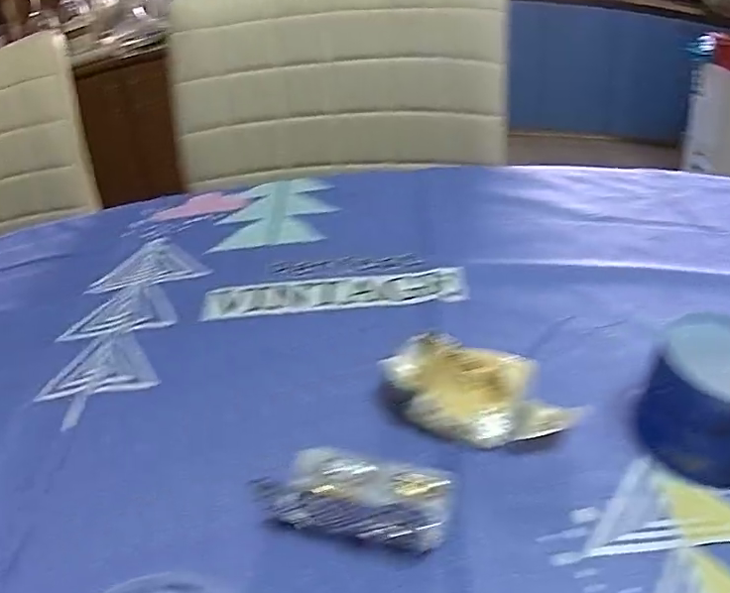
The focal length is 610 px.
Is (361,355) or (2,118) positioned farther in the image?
(2,118)

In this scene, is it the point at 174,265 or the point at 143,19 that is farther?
the point at 143,19

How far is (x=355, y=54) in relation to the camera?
0.681m

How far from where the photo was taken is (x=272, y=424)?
0.306 meters

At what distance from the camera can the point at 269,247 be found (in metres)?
0.471

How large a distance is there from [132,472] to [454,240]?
28.0 centimetres

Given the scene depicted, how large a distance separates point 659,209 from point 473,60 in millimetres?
293

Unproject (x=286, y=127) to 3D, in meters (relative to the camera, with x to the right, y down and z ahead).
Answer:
(-0.096, -0.210, 0.724)

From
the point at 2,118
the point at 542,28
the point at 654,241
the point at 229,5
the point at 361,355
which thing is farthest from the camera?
the point at 542,28

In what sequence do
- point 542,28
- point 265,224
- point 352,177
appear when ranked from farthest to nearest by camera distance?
point 542,28
point 352,177
point 265,224

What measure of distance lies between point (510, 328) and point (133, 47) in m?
1.435

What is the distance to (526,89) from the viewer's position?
291.7cm

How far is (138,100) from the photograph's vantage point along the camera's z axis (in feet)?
4.479

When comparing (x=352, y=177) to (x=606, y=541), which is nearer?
(x=606, y=541)

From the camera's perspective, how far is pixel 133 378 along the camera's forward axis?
0.351 metres

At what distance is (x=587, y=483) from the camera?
0.256 meters

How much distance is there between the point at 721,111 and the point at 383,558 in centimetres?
209.6

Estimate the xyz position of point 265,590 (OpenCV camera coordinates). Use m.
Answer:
(-0.042, 0.117, 0.224)

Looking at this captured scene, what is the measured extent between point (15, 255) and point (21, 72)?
1.068 ft

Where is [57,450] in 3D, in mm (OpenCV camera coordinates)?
(-175, 77, 305)

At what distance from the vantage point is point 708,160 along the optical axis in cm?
191.6

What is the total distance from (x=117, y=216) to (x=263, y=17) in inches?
11.56

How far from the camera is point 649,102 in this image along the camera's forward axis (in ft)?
9.402
